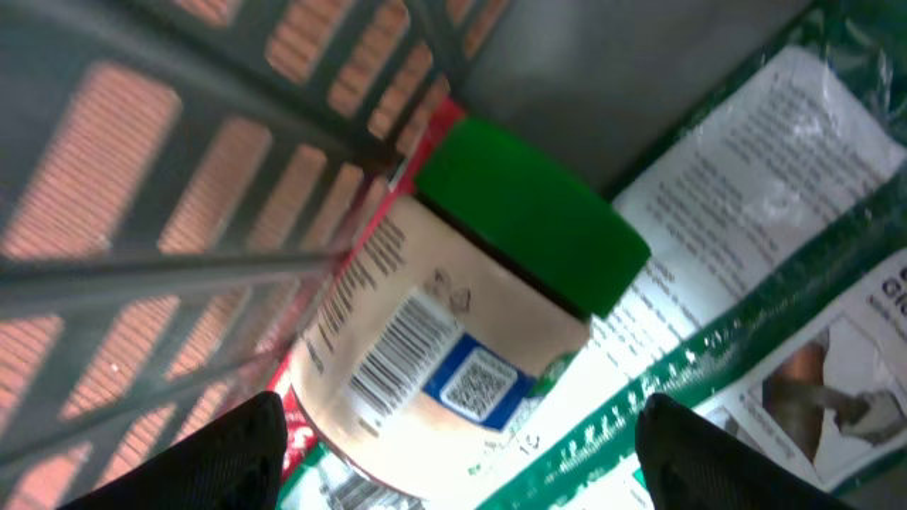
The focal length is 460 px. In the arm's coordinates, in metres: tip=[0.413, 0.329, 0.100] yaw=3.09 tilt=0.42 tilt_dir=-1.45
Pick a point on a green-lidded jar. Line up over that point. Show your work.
Green-lidded jar: pixel (468, 284)
Spot straight below the gripper: (454, 406)
Error right in the image ≈ 0.003 m
Error up in the image ≈ 0.027 m
Image right, in the arm's axes = (cos(yaw), sin(yaw)) = (cos(3.09), sin(3.09)) = (-0.999, 0.052)
Image up, in the arm's axes = (-sin(yaw), cos(yaw)) = (-0.052, -0.999)
Move = error right · image right + error up · image up = 0.003 · (-0.999, 0.052) + 0.027 · (-0.052, -0.999) = (-0.004, -0.027) m
Target = tip + move = (0.413, 0.329) + (-0.004, -0.027) = (0.409, 0.302) m
Distance to move = √((-0.004)² + (-0.027)²) = 0.027 m
Lined up before moving (within 0.02 m)? 0.027 ≥ 0.02, so no
